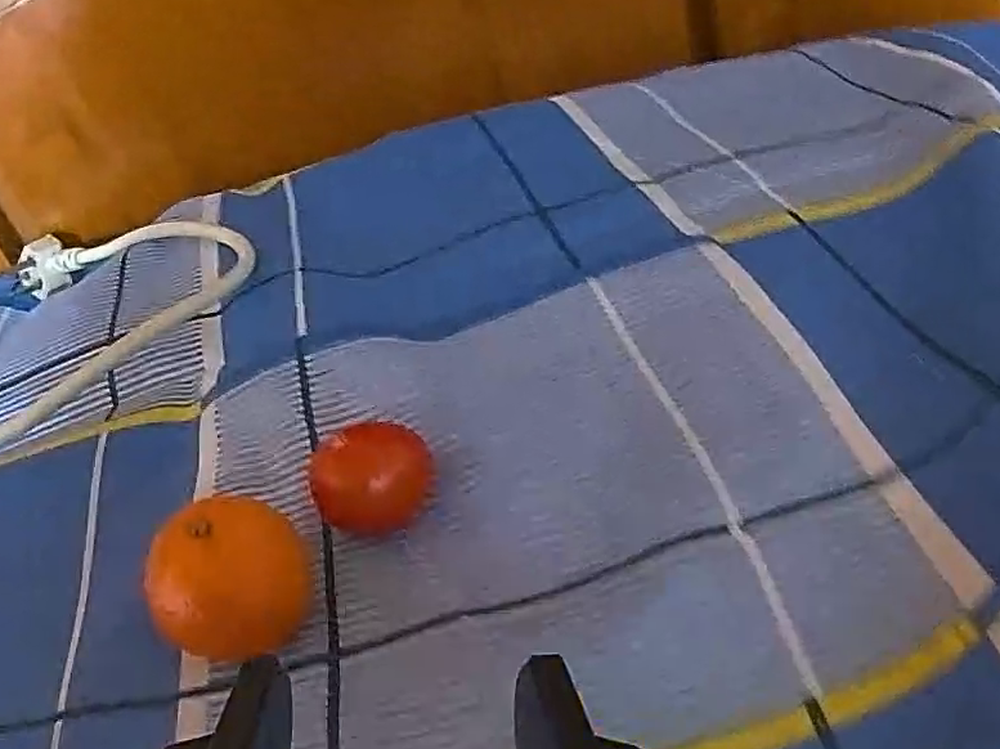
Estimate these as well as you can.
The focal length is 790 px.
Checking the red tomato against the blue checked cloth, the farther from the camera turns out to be the red tomato.
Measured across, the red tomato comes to 3 cm.
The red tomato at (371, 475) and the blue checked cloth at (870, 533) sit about 12 cm from each other.
